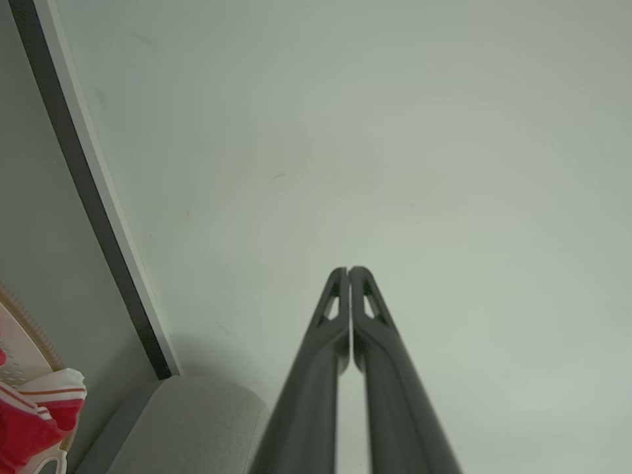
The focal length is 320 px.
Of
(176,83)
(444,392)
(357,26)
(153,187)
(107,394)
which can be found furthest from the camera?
(444,392)

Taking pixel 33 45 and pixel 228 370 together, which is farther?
pixel 228 370

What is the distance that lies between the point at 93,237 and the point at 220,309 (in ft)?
0.939

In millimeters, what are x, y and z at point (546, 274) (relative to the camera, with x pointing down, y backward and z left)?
(76, -609, -469)

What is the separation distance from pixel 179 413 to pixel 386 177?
599 millimetres

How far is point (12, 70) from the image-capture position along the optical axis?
0.498m

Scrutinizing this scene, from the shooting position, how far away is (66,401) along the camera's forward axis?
14.89 inches

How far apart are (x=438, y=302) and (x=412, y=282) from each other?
0.263 ft

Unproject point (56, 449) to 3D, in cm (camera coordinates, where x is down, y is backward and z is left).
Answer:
(27.0, -40.3, 32.9)

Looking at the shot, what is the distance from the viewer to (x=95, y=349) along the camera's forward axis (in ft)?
2.169

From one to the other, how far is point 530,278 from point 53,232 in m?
0.893

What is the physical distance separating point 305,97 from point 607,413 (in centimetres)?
110.4

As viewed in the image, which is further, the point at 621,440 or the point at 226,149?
the point at 621,440

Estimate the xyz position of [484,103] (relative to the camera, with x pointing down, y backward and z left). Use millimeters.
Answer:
(-209, -485, -263)

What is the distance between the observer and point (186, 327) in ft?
2.527

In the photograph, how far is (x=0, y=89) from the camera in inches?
18.95

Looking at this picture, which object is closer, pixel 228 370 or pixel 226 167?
pixel 226 167

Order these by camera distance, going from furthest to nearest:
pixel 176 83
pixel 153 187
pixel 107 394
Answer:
1. pixel 107 394
2. pixel 153 187
3. pixel 176 83

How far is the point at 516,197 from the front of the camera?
0.546 meters

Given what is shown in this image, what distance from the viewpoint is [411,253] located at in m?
0.621

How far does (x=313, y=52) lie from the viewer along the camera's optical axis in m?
0.482

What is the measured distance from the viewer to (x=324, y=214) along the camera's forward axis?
60.0 centimetres

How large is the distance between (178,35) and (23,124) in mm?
281
